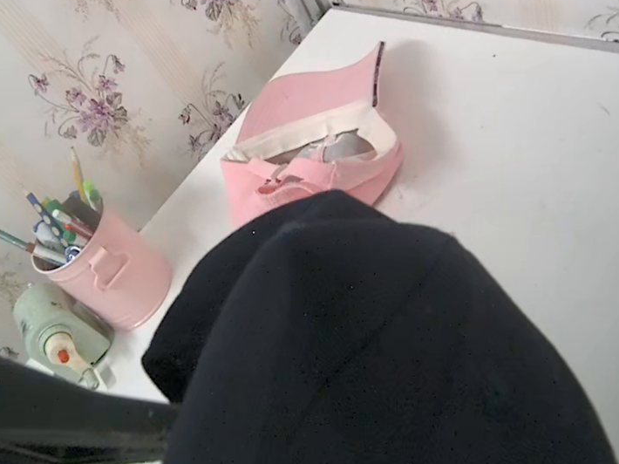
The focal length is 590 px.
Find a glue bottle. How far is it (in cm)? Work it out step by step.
Position in the image: (65, 337)
Endpoints: (17, 301), (98, 362)
Size in the image = √((98 - 17)² + (362 - 301)²) = 101 px
Real size ≈ 10.2 cm
Depth = focal length · real size / size in the image = 590 · 10.2 / 101 = 59.6 cm
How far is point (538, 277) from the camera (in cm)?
42.9
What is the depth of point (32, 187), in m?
0.715
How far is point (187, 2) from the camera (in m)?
0.756
